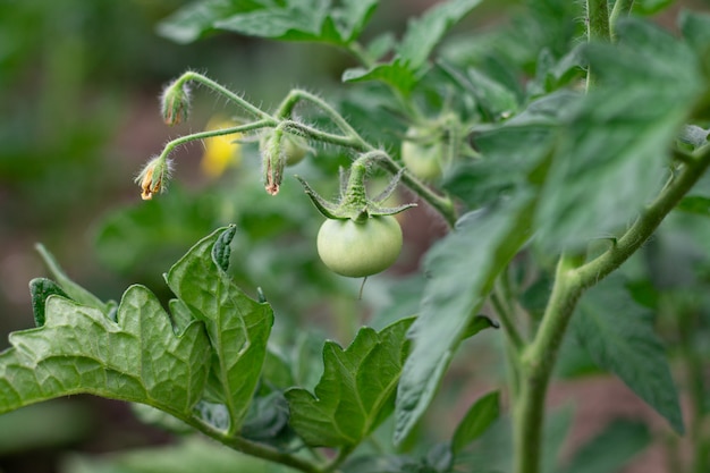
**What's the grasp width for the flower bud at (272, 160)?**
0.6 cm.

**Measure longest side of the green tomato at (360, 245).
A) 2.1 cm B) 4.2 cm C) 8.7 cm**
A)

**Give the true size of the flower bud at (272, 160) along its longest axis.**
1.5 cm.

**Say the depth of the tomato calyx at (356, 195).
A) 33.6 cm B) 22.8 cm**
A)

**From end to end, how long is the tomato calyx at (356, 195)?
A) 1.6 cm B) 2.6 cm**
B)

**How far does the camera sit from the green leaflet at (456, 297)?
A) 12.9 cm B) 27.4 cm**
B)

